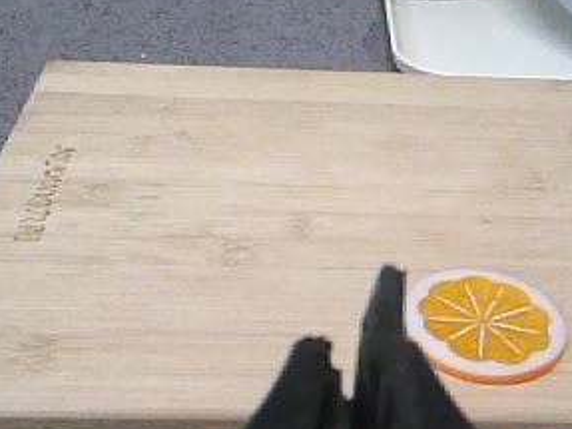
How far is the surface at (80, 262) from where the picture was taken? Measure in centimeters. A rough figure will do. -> Depth: 37 centimeters.
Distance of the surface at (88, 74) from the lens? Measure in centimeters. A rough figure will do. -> Close to 49 centimeters.
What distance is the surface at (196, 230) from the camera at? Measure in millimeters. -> Approximately 387 millimeters.
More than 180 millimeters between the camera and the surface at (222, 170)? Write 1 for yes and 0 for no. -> 1
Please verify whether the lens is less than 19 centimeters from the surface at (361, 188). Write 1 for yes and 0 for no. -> 0
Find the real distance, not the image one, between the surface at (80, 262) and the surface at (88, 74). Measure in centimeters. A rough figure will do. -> Somewhere around 15 centimeters.
